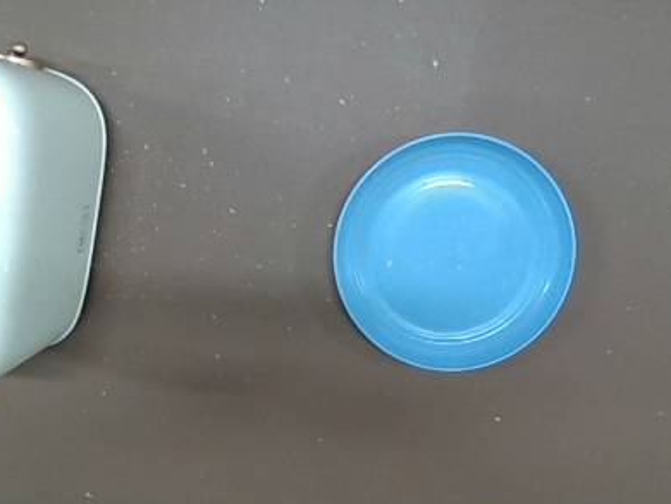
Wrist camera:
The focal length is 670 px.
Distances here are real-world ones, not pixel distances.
Query: Kindly provide the distance between the spot at pixel 74,367 and the spot at pixel 405,350.
Result: 29.2 centimeters
Query: Kindly provide the distance between the spot at pixel 332,157 and the spot at pixel 26,16.
Result: 27.4 centimeters
Query: Kindly provide the distance between the spot at pixel 453,145 and the spot at pixel 334,479.
Result: 31.4 centimeters
Query: What is the depth value of the spot at pixel 334,479?
Result: 60.3 centimeters
Query: How far is the spot at pixel 453,145 from where the picture was taken?
Result: 54.8 centimeters
Query: Please identify which of the spot at pixel 26,16 and the spot at pixel 38,282 is nearest the camera.
Result: the spot at pixel 38,282
